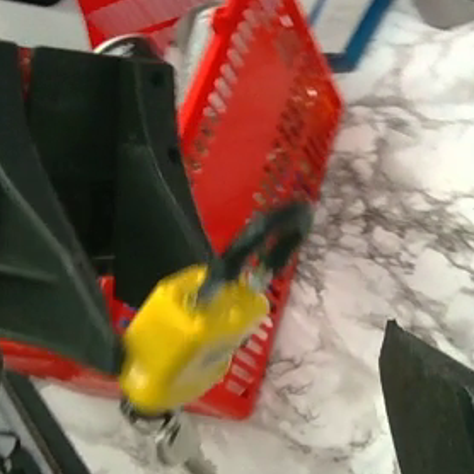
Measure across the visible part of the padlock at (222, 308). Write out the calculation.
True size ~ 3.0 cm
Opposite edges: (174, 274), (253, 330)
Apparent size = sqrt((253 - 174)**2 + (330 - 274)**2) = 97 px
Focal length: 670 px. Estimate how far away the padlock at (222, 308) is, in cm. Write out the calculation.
Depth = focal length * true size / apparent size = 670 * 3.0 / 97 = 20.7 cm
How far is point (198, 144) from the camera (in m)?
0.531
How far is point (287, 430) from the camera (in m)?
0.591
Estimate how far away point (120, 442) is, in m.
0.700
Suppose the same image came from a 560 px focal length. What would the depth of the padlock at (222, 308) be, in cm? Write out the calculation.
Depth = focal length * true size / apparent size = 560 * 3.0 / 97 = 17.3 cm
